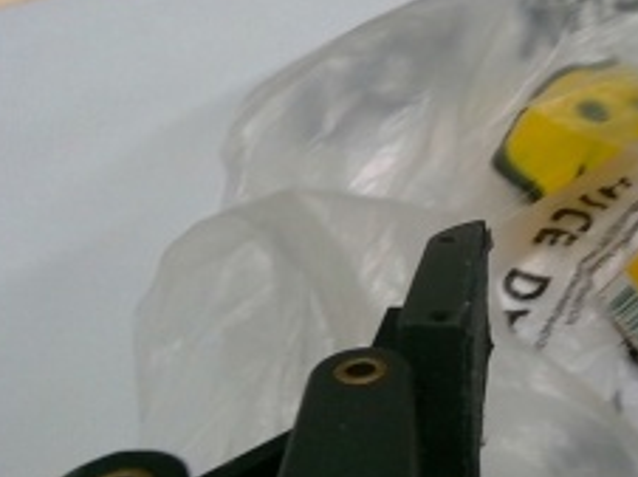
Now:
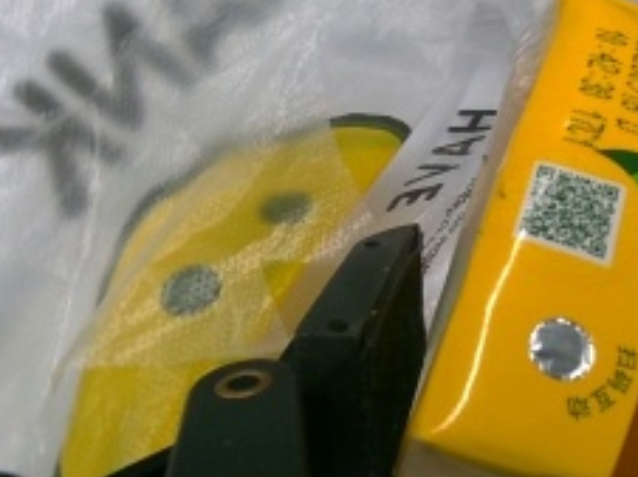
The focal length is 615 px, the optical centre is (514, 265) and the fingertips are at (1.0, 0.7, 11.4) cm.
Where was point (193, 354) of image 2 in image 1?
[595, 137]
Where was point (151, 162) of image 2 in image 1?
[572, 51]
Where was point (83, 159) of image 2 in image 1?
[543, 32]
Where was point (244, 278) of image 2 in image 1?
[623, 120]
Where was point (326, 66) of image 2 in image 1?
out of view
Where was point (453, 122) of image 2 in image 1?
out of view
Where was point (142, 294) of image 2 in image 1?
[567, 102]
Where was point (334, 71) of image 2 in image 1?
out of view
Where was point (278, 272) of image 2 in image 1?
out of view
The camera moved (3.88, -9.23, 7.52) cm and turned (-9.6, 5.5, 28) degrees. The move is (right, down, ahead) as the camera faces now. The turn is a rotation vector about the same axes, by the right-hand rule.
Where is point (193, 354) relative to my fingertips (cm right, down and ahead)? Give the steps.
Match in image 1: (595, 137)
Lens distortion: small
Without the rotation = (595, 137) rotated by (9.6, -5.5, -28) degrees = (442, 19)
Disparity in y = 19 - 354 = -335 px
Pixels from centre = 19 - 265 = -246 px
Depth = (focal length * move down - pixels from centre * move ahead) / disparity = (615 * (-9.23) - (-246) * 7.52) / (-335) = (-5676.45 - (-1849.92)) / (-335) = -3826.53 / (-335) = 11.4 cm
Right of the camera = (x - centre x) * depth / focal length = (193 - 514) * 11.4 / 615 = -6.0 cm
Down from the camera = (y - centre y) * depth / focal length = (354 - 265) * 11.4 / 615 = 1.6 cm
Offset = (right, down, depth) - fingertips = (-6.0, 1.6, 11.4) - (1.0, 0.7, 11.4) = (-7.0, 0.9, 0.0) cm
Would closing now pinch that exact spot? no
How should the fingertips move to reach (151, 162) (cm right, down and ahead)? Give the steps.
Match in image 1: (572, 51)
Lens distortion: small
Without the rotation = (572, 51) rotated by (9.6, -5.5, -28) degrees = (375, -58)
Disparity in x = 375 - 151 = 224 px
Pixels from centre = 375 - 514 = -139 px
Depth = (focal length * move right - pixels from centre * move ahead) / disparity = (615 * 3.88 - (-139) * 7.52) / 224 = (2386.2 - (-1045.28)) / 224 = 3431.48 / 224 = 15.3 cm
Right of the camera = (x - centre x) * depth / focal length = (151 - 514) * 15.3 / 615 = -9.0 cm
Down from the camera = (y - centre y) * depth / focal length = (162 - 265) * 15.3 / 615 = -2.6 cm
Offset = (right, down, depth) - fingertips = (-9.0, -2.6, 15.3) - (1.0, 0.7, 11.4) = (-10.0, -3.3, 3.9) cm
Would closing now pinch that exact spot? no
